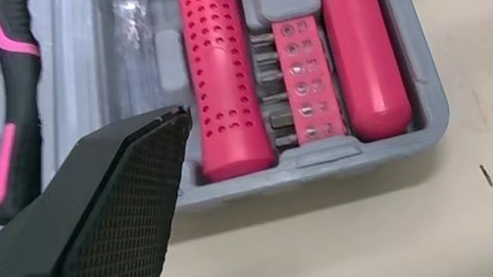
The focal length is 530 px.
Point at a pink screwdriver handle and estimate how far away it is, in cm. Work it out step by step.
Pixel: (233, 134)
Endpoints: (189, 56), (247, 43)
Apparent size = sqrt((247 - 189)^2 + (56 - 43)^2) = 59 px
Real size ≈ 2.0 cm
Distance = focal length * real size / apparent size = 530 * 2.0 / 59 = 18.0 cm
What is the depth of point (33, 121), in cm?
17.4
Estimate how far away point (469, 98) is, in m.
0.193
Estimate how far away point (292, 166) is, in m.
0.161
